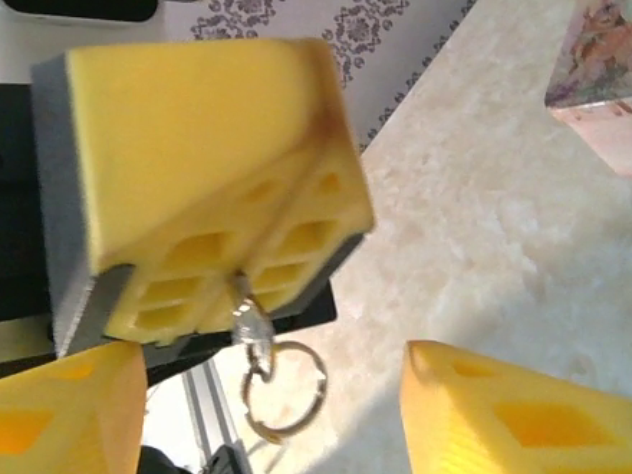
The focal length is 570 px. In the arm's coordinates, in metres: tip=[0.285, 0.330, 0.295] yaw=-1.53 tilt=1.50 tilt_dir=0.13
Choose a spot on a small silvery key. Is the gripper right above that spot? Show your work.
Small silvery key: pixel (253, 319)
Spot straight below the gripper: (274, 368)
Offset right in the picture ≈ -0.004 m
Offset up in the picture ≈ 0.011 m
Picture right, in the arm's axes = (cos(yaw), sin(yaw)) = (cos(-1.53), sin(-1.53)) = (0.041, -0.999)
Picture up, in the arm's axes = (-sin(yaw), cos(yaw)) = (0.999, 0.041)
Move = offset right × picture right + offset up × picture up = -0.004 × (0.041, -0.999) + 0.011 × (0.999, 0.041) = (0.011, 0.004) m
Goal = tip + move = (0.285, 0.330) + (0.011, 0.004) = (0.296, 0.334) m
Length of the move = √(0.011² + 0.004²) = 0.012 m
Lined up (within 0.02 m)? 0.012 < 0.02, so yes
